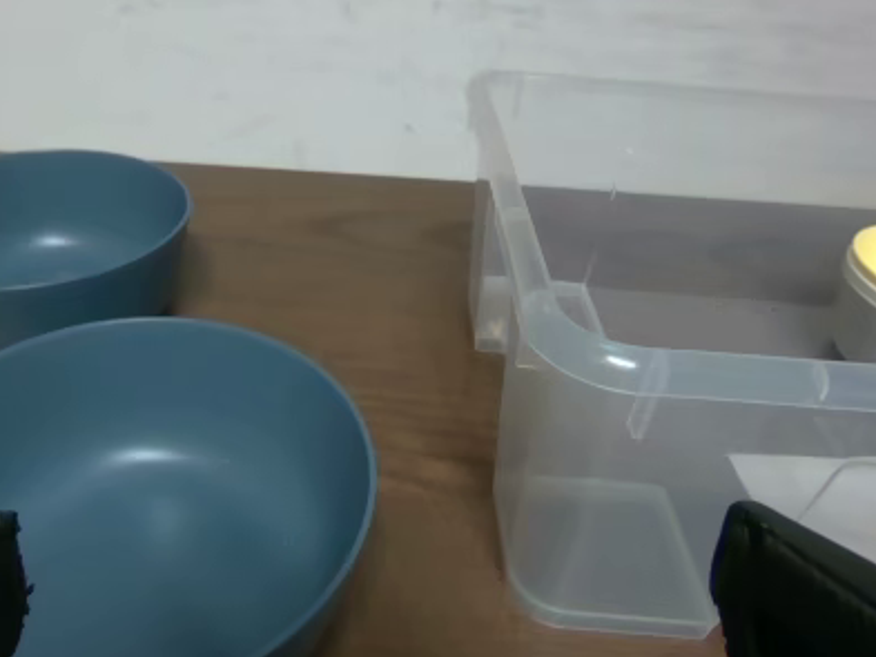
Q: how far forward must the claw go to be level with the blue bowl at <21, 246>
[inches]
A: approximately 13.9 inches
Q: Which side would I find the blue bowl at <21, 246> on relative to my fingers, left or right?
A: left
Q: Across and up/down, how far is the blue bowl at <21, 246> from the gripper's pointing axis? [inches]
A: left: 8.4 inches / down: 4.2 inches
